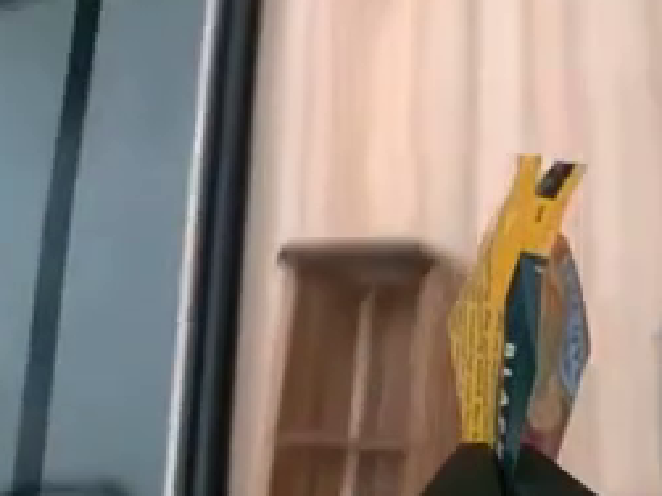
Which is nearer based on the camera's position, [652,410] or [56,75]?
[652,410]

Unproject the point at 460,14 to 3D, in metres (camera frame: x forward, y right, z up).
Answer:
(0.450, 0.068, 0.119)

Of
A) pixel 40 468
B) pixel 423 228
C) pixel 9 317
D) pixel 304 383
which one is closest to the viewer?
pixel 304 383

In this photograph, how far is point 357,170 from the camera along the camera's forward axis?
0.450 meters

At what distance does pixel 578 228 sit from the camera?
38.1 centimetres

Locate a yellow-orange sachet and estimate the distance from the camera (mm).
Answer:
[523, 333], 104 mm

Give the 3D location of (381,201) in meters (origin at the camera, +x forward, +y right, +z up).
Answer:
(0.437, 0.027, 0.022)

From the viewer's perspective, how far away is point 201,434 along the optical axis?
16.64 inches

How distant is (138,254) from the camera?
1.650 m

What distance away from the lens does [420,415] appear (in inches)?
13.36

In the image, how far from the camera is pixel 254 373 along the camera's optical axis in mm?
437

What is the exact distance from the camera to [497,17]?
0.438 metres

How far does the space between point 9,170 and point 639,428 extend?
177.5 cm

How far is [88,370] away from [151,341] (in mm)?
150

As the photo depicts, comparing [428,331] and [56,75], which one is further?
[56,75]

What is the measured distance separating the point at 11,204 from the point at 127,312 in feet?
1.437

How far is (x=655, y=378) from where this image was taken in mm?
343

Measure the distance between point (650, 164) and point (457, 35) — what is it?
127mm
